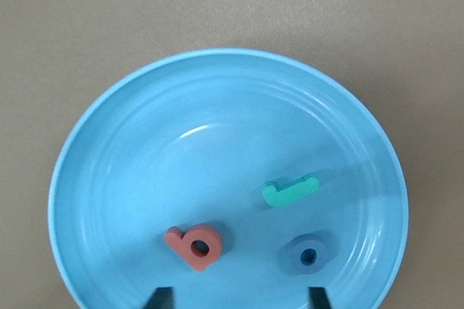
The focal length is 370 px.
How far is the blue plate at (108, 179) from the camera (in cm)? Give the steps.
Actual span: about 19.6 cm
Edges: (78, 120), (380, 304)
Apparent span = sqrt((380 - 78)^2 + (304 - 120)^2) = 354 px
Depth = focal length * actual span / apparent span = 370 * 19.6 / 354 = 20.5 cm
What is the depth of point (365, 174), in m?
0.212
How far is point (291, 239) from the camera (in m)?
0.227
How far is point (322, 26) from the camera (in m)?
0.203
